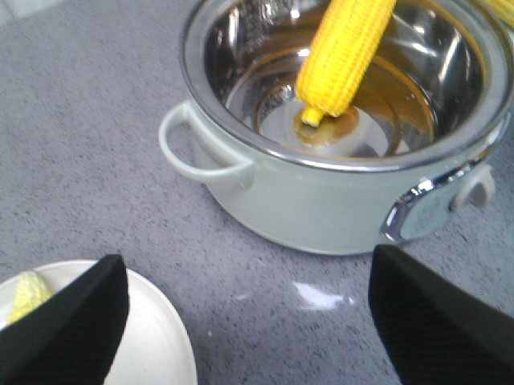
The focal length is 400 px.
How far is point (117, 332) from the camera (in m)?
0.107
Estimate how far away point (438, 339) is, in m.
0.080
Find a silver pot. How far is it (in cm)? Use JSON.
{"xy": [322, 217], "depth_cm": 27.0}
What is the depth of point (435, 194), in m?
0.252
